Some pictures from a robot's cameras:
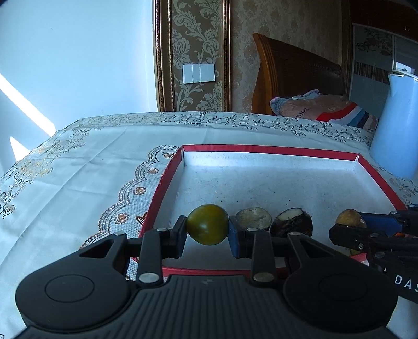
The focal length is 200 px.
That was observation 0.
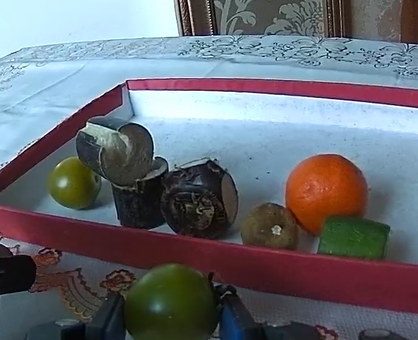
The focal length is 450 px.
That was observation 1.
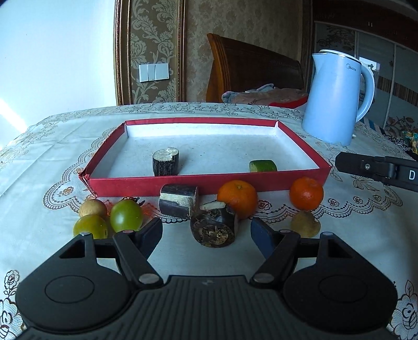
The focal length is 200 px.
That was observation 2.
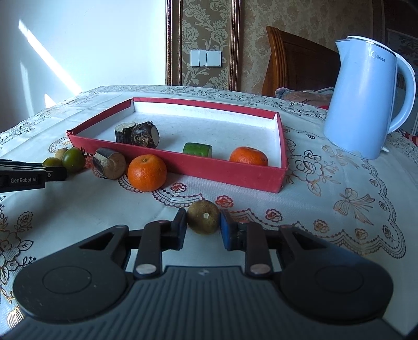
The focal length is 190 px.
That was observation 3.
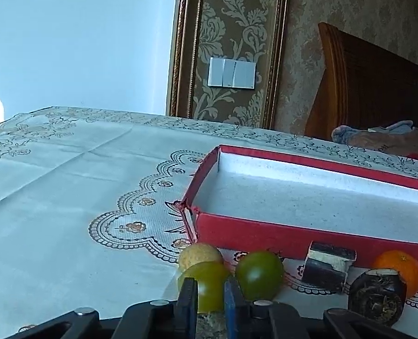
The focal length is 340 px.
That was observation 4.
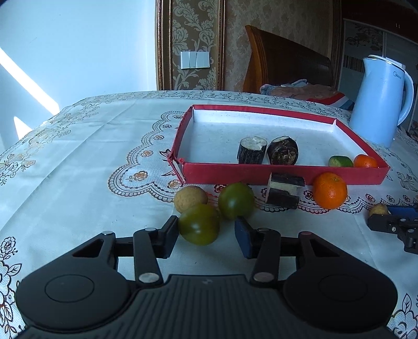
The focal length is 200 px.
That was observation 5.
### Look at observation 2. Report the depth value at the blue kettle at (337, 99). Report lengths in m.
I'd say 0.364 m.

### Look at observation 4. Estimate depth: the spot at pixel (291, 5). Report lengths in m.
That's 1.162 m.

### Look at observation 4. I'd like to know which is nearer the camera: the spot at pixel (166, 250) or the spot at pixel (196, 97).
The spot at pixel (166, 250).

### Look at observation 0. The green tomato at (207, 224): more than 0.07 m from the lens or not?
Yes

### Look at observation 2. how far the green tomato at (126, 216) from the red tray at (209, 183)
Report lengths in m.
Just about 0.094 m.

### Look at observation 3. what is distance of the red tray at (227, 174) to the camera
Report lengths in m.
Around 0.209 m.

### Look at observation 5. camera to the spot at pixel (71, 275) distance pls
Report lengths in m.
It's about 0.051 m away.

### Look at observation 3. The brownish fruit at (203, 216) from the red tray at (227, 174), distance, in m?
Approximately 0.085 m.

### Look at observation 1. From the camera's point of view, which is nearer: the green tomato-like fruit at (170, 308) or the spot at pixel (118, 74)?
The green tomato-like fruit at (170, 308).

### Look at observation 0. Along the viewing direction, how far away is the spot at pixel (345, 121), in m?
The camera is 1.087 m from the spot at pixel (345, 121).

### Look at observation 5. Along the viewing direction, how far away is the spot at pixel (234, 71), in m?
1.121 m, roughly.

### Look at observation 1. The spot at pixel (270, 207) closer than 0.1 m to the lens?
No

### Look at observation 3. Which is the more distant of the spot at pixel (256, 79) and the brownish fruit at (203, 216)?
My answer is the spot at pixel (256, 79).

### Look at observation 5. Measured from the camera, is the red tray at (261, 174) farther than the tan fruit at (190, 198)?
Yes

